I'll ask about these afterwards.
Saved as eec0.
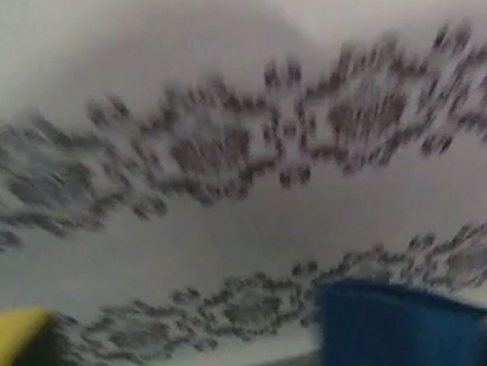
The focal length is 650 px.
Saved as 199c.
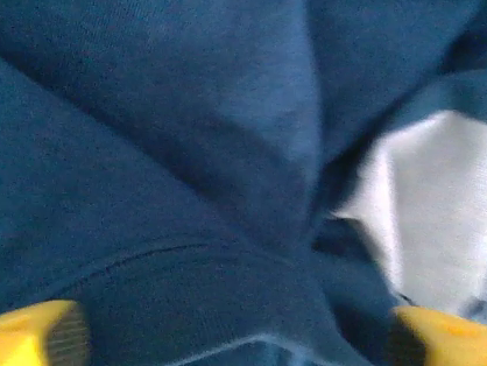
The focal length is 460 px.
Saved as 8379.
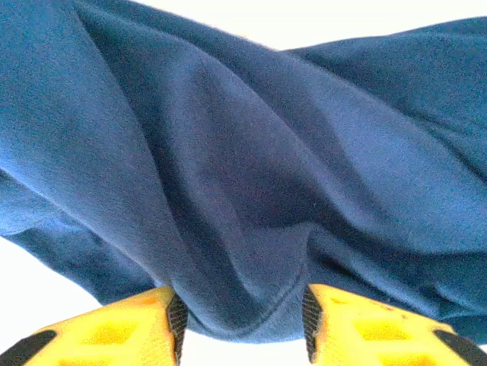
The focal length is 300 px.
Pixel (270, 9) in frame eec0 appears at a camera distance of 0.195m.
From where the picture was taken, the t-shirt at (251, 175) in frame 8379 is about 0.160m away.
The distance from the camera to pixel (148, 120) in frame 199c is 0.120m.
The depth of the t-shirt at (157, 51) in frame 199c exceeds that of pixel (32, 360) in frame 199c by 0.041m.
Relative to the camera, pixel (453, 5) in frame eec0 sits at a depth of 0.206m.
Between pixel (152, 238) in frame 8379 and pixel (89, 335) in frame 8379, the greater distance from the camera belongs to pixel (152, 238) in frame 8379.
